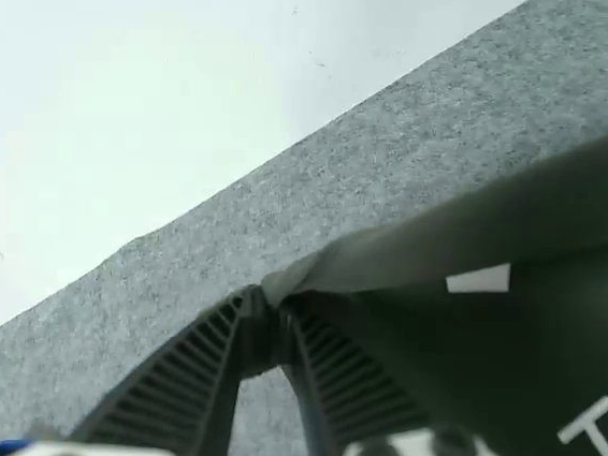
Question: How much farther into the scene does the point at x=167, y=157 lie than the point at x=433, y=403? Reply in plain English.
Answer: It's 20.2cm farther away.

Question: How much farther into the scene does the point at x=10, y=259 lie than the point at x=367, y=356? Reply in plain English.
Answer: It's 20.5cm farther away.

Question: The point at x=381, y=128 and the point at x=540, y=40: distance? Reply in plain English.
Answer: Approximately 9.8cm.

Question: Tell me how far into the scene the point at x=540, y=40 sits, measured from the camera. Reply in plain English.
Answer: Roughly 27.1cm.

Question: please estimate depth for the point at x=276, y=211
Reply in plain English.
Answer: The depth is 29.3cm.

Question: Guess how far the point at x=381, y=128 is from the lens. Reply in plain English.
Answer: 28.9cm from the camera.

